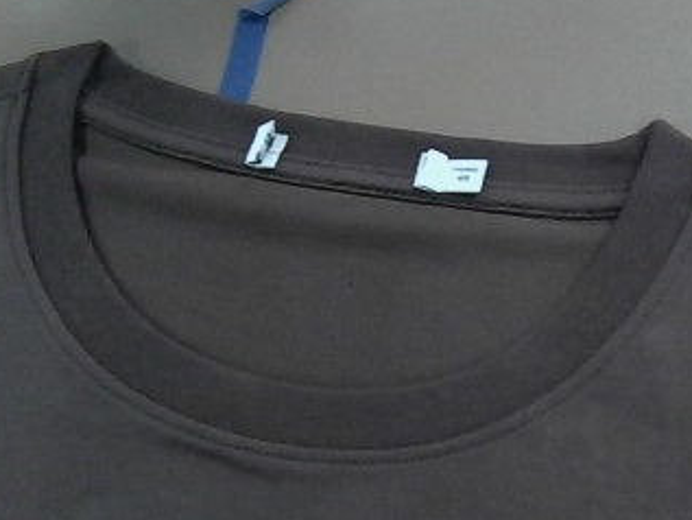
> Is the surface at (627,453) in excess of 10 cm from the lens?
yes
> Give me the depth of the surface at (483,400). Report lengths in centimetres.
25.5 cm
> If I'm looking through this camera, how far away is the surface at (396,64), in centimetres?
30.9 cm
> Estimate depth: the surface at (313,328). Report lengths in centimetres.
27.1 cm
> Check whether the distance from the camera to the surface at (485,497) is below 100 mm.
no
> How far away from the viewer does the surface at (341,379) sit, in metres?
0.263 m
